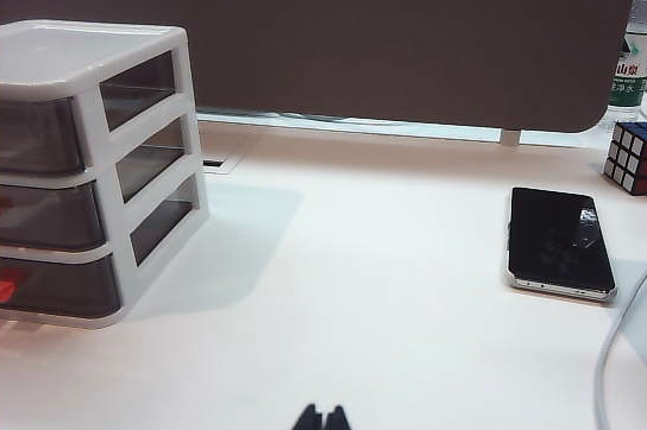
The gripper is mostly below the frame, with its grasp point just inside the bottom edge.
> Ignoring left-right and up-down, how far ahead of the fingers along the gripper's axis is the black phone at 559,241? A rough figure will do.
31 cm
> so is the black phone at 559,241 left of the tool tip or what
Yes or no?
no
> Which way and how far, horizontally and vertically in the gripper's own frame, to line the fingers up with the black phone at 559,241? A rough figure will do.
15 cm to the right, 17 cm down
